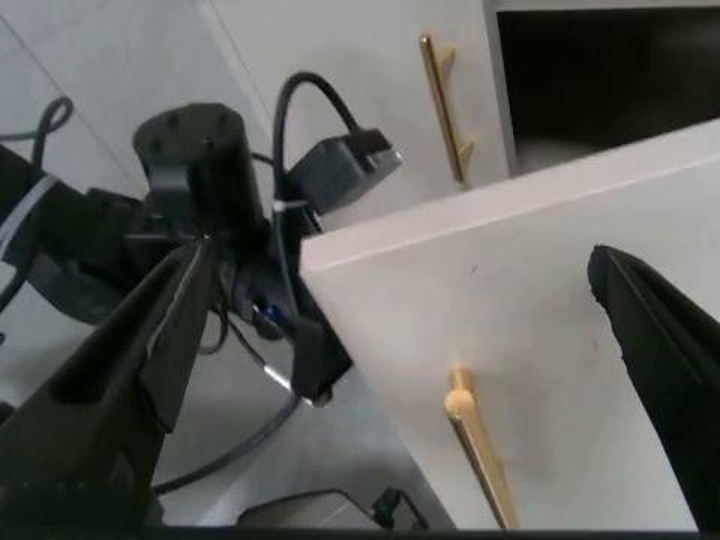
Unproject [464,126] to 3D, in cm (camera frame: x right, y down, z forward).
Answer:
(9.9, -13.4, 45.5)

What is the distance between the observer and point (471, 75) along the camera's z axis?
1.341 ft

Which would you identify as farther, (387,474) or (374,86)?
(387,474)

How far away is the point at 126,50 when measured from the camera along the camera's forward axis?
583 mm

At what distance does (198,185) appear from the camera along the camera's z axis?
0.849 ft

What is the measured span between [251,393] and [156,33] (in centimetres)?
64.1

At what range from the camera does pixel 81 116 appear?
583 millimetres

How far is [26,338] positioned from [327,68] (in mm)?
529

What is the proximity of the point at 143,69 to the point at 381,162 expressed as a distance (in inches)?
19.15

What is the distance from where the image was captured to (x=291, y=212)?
0.263m

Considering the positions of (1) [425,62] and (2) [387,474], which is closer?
(1) [425,62]

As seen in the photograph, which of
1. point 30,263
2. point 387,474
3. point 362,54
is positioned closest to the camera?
point 30,263

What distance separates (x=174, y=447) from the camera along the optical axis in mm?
892

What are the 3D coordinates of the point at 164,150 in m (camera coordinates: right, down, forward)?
(-0.102, -0.062, 0.257)

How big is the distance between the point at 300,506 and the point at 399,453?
0.315 meters

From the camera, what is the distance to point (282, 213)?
264 millimetres

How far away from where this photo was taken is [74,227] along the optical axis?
0.316 metres

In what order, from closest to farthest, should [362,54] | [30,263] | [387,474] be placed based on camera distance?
[30,263], [362,54], [387,474]

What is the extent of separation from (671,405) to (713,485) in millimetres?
15

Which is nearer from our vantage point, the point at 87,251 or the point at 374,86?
the point at 87,251

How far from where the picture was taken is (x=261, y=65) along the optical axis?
616 mm

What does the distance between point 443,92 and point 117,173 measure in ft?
1.452

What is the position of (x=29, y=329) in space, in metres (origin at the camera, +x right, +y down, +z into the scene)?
(-0.438, 0.079, 0.656)
